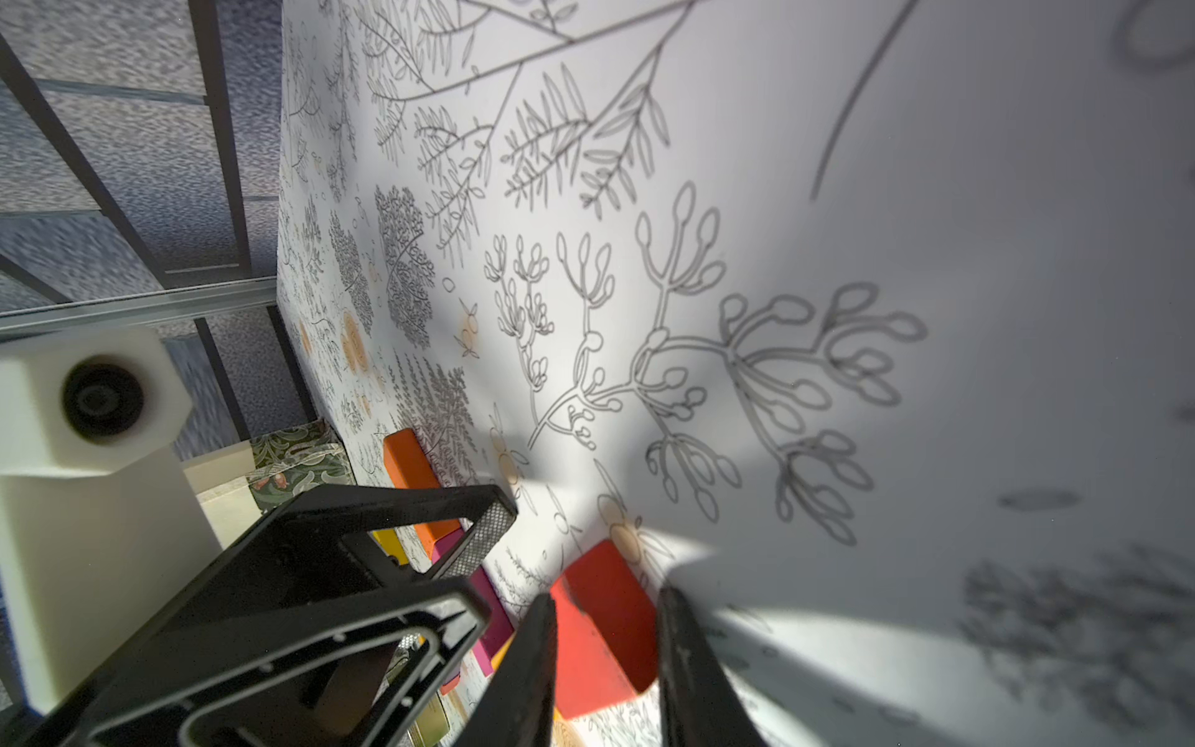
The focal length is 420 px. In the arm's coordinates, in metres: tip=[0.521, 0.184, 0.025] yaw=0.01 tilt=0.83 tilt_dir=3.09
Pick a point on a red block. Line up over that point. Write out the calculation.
Red block: pixel (605, 576)
Where the gripper would land: (608, 612)
Gap right in the image ≈ -0.006 m
Gap up in the image ≈ 0.004 m
Image right, in the arm's axes = (cos(yaw), sin(yaw)) = (cos(0.01), sin(0.01)) = (1.000, 0.010)
Image up, in the arm's axes = (-sin(yaw), cos(yaw)) = (-0.010, 1.000)
Move = gap right × image right + gap up × image up = -0.006 × (1.000, 0.010) + 0.004 × (-0.010, 1.000) = (-0.006, 0.004) m
Target = tip + move = (0.521, 0.184) + (-0.006, 0.004) = (0.515, 0.188) m
Length of the move = √((-0.006)² + 0.004²) = 0.007 m
Lined up to begin with (within 0.02 m)? 0.007 < 0.02, so yes
